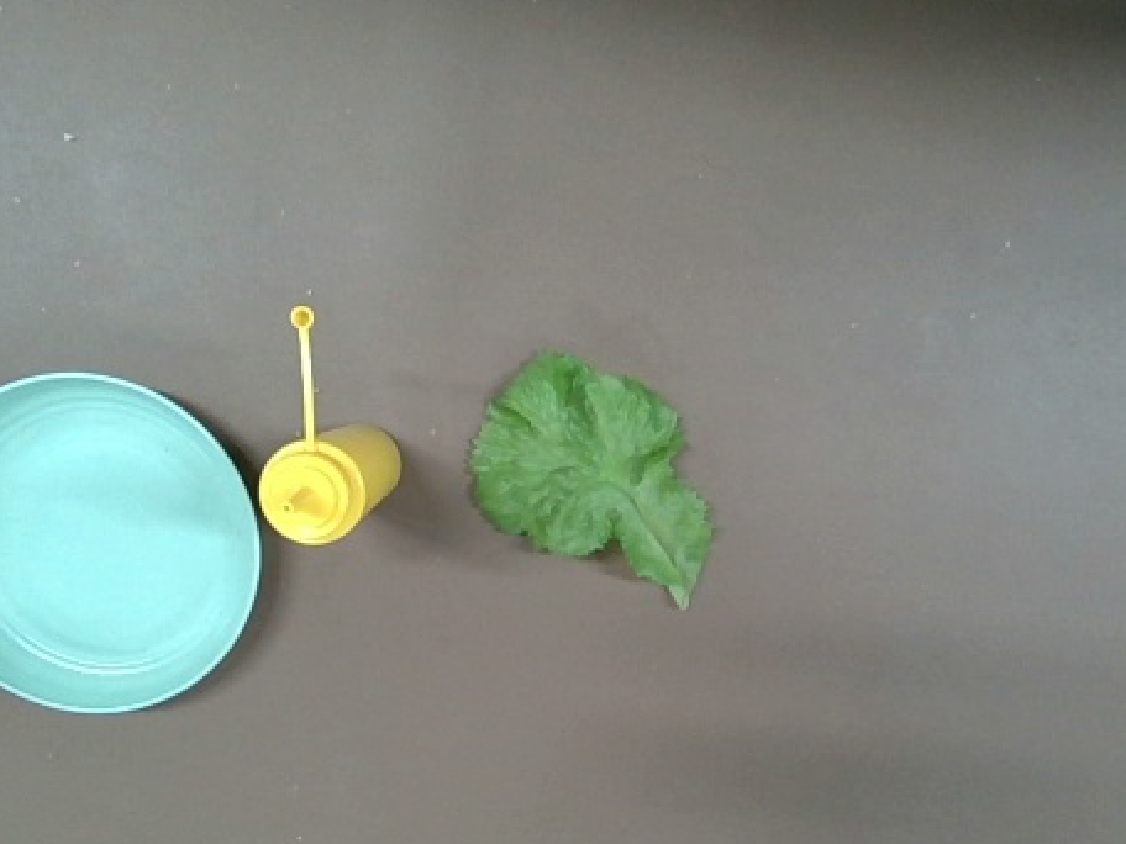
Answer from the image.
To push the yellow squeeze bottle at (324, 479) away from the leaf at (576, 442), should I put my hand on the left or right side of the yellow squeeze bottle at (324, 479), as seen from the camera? Right
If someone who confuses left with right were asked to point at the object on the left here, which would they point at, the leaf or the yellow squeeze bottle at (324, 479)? The leaf
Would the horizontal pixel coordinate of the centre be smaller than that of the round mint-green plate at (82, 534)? No
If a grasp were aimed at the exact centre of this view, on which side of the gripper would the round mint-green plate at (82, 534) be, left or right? Left
